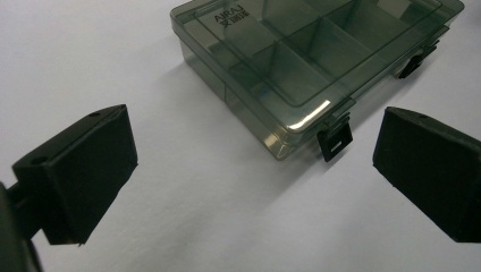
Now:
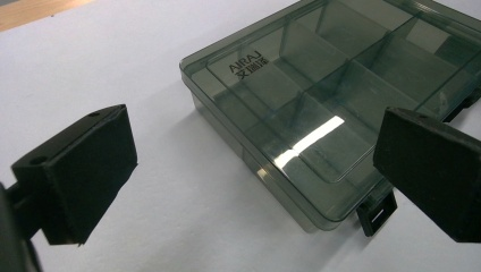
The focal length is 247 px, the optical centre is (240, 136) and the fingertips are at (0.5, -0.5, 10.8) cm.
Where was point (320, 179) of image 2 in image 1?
[288, 105]
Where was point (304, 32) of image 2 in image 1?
out of view
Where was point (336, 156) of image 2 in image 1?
[301, 88]
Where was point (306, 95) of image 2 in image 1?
[281, 43]
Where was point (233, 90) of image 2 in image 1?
[217, 36]
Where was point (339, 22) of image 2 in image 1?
out of view
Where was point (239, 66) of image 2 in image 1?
[223, 16]
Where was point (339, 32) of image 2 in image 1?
out of view
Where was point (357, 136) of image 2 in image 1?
[319, 75]
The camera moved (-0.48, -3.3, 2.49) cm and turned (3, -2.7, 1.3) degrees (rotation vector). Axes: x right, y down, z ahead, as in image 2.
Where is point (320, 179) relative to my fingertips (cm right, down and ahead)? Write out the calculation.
Same point in image 1: (288, 105)
Lens distortion: small
Without the rotation = (288, 105) rotated by (-3, 2.7, -1.3) degrees = (299, 117)
Parallax in y = 117 - 179 = -62 px
Pixels from centre = 117 - 136 = -19 px
Depth = (focal length × move down - pixels from centre × move ahead) / parallax = (247 × (-3.3) - (-19) × 2.49) / (-62) = (-815.1 - (-47.31)) / (-62) = -767.79 / (-62) = 12.4 cm
Right of the camera = (x - centre x) × depth / focal length = (320 - 240) × 12.4 / 247 = 4.0 cm
Down from the camera = (y - centre y) × depth / focal length = (179 - 136) × 12.4 / 247 = 2.2 cm
Offset = (right, down, depth) - fingertips = (4.0, 2.2, 12.4) - (0.5, -0.5, 10.8) = (3.5, 2.7, 1.6) cm
Would the fingertips close on that exact spot? no
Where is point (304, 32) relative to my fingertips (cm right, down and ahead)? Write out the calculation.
Same point in image 1: out of view, so can't triangulate
Depth by eye ≈ 18.9 cm
Right of the camera = (x - centre x) × depth / focal length = (304 - 240) × 18.9 / 247 = 4.9 cm
Down from the camera = (y - centre y) × depth / focal length = (32 - 136) × 18.9 / 247 = -8.0 cm
Offset = (right, down, depth) - fingertips = (4.9, -8.0, 18.9) - (0.5, -0.5, 10.8) = (4.4, -7.5, 8.1) cm
Would the fingertips close on that exact spot? no
